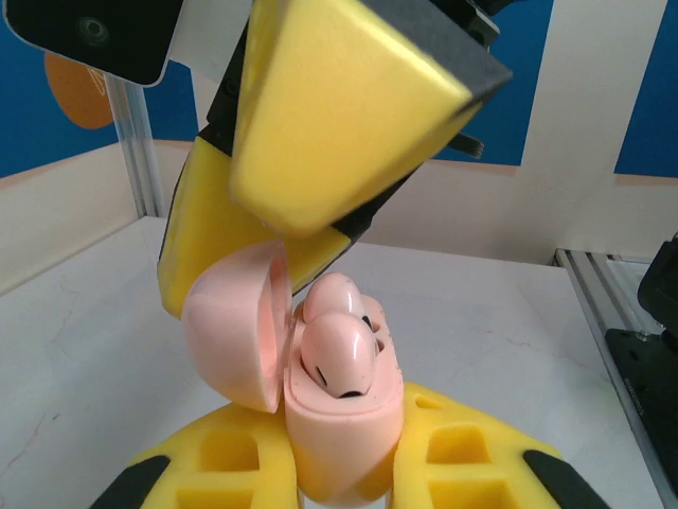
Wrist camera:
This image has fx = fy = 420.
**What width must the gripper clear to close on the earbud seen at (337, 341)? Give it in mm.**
13 mm.

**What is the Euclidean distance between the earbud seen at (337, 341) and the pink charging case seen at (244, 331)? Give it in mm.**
15 mm.

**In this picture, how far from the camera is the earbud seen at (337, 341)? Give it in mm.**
68 mm.

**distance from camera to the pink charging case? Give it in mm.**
64 mm.

